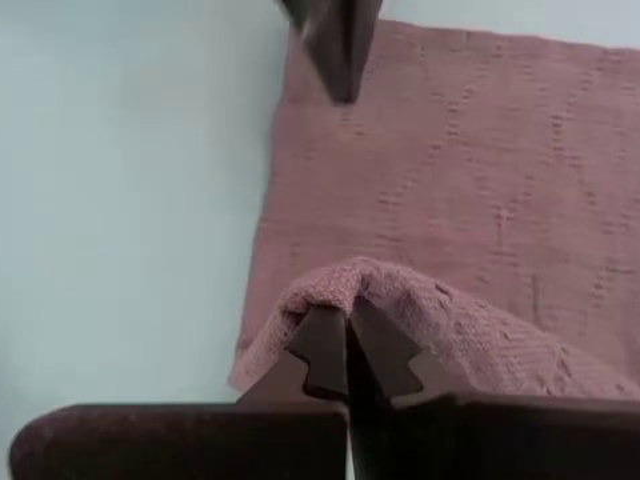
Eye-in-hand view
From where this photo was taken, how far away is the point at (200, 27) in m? 0.312 m.
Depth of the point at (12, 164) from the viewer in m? 0.269 m.
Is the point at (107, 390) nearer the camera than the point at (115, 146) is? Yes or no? Yes.
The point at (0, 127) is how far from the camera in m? 0.274 m.
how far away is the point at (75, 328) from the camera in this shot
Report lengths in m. 0.246 m.
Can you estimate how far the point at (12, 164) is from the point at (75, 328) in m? 0.119 m.
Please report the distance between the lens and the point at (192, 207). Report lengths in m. 0.277 m.
